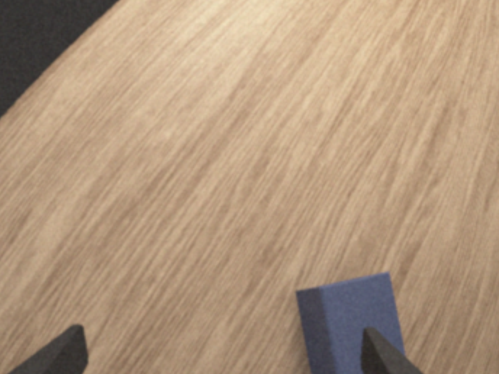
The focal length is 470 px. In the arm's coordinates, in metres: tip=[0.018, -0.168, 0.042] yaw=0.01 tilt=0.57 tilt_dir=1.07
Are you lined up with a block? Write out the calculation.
Block: pixel (338, 358)
Going straight down, the gripper lands at: (167, 333)
Gap right in the picture ≈ 0.095 m
Gap up in the picture ≈ -0.015 m
Picture right, in the arm's axes = (cos(yaw), sin(yaw)) = (cos(0.01), sin(0.01)) = (1.000, 0.010)
Picture up, in the arm's axes = (-sin(yaw), cos(yaw)) = (-0.010, 1.000)
Move = gap right × picture right + gap up × picture up = 0.095 × (1.000, 0.010) + (-0.015) × (-0.010, 1.000) = (0.095, -0.014) m
New position = tip + move = (0.018, -0.168) + (0.095, -0.014) = (0.113, -0.182) m
Length of the move = √(0.095² + (-0.014)²) = 0.096 m
Lined up (within 0.02 m)? 0.096 ≥ 0.02, so no
